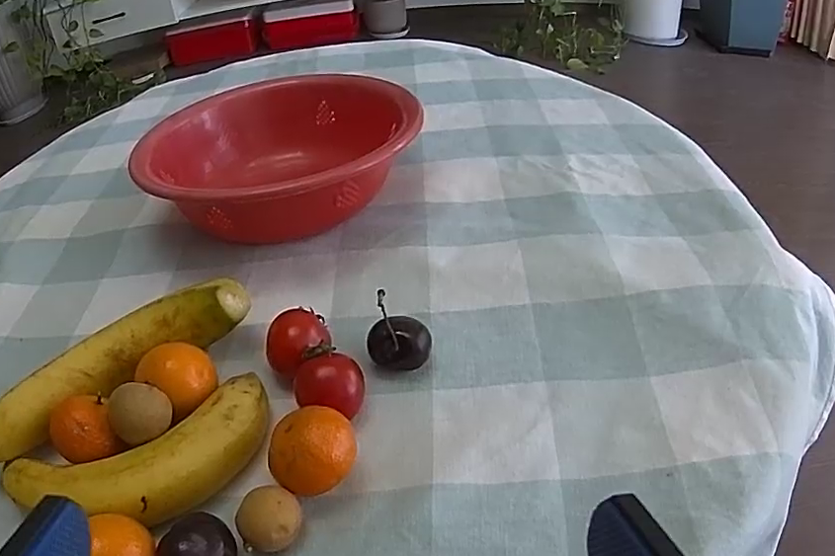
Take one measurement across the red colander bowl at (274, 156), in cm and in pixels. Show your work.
Actual size ≈ 16.7 cm
Opposite edges: (146, 194), (423, 125)
Apparent size = √((423 − 146)² + (194 − 125)²) = 285 px
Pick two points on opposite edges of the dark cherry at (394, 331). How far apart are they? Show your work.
Actual size ≈ 2.8 cm
Opposite edges: (373, 326), (431, 341)
Apparent size = √((431 − 373)² + (341 − 326)²) = 60 px
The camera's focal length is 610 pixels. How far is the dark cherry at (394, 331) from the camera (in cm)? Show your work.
Depth = focal length × actual size ÷ apparent size = 610 × 2.8 ÷ 60 = 28.5 cm
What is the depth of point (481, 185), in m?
0.387
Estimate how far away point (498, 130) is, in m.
0.442
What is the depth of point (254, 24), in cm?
204.9
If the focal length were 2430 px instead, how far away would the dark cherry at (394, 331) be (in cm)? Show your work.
Depth = focal length × actual size ÷ apparent size = 2430 × 2.8 ÷ 60 = 113.4 cm
